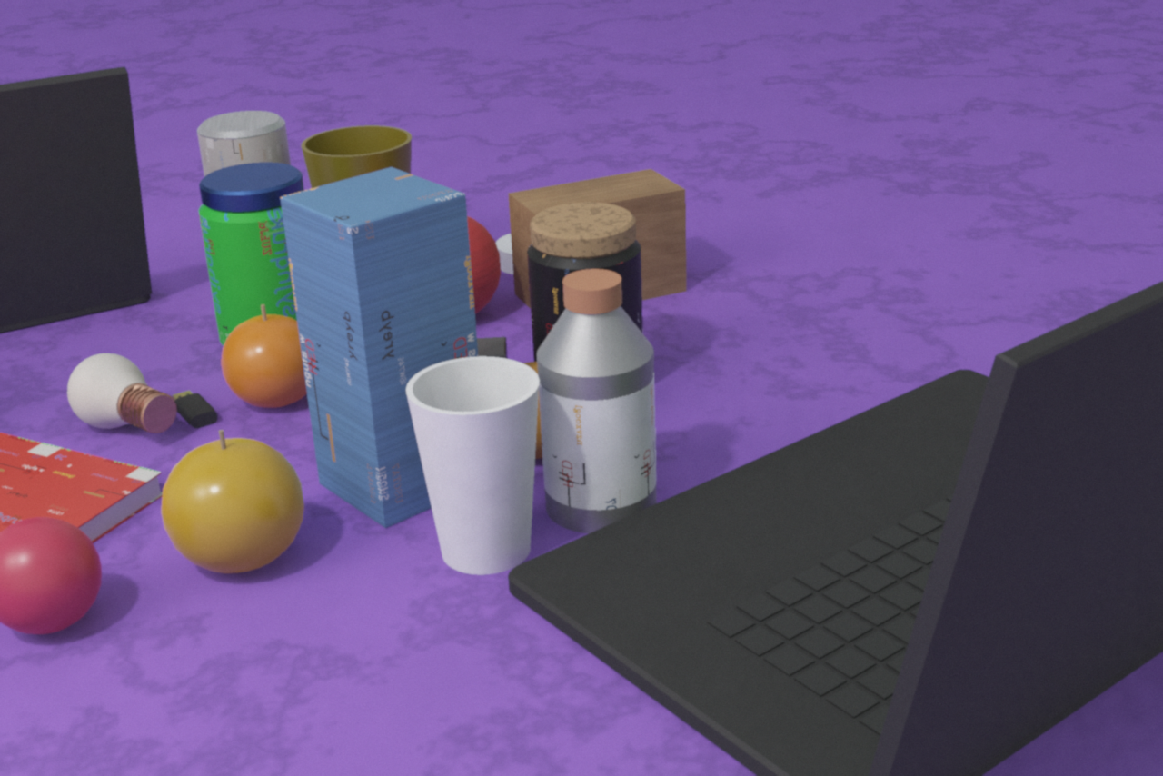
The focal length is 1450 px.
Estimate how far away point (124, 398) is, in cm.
87.7
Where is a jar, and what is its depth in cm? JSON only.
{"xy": [247, 241], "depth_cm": 95.6}
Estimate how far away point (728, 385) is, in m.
0.931
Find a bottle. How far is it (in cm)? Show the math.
Position in the image: (596, 408)
Edge pixels: (590, 269), (604, 526)
Span in pixels = √((604 - 590)² + (526 - 269)²) = 257 px
Physical span ≈ 13.7 cm
Distance = focal length × physical span / span in pixels = 1450 × 13.7 / 257 = 77.3 cm
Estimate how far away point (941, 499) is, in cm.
76.9
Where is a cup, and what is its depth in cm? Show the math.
Position in the image: (478, 458)
Edge pixels: (472, 357), (472, 573)
Span in pixels = 573 - 357 = 216 px
Physical span ≈ 11.1 cm
Distance = focal length × physical span / span in pixels = 1450 × 11.1 / 216 = 74.5 cm
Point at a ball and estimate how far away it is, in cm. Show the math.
Position in the image: (46, 575)
Edge pixels: (50, 518), (50, 632)
Span in pixels = 632 - 518 = 114 px
Physical span ≈ 5.5 cm
Distance = focal length × physical span / span in pixels = 1450 × 5.5 / 114 = 70.0 cm
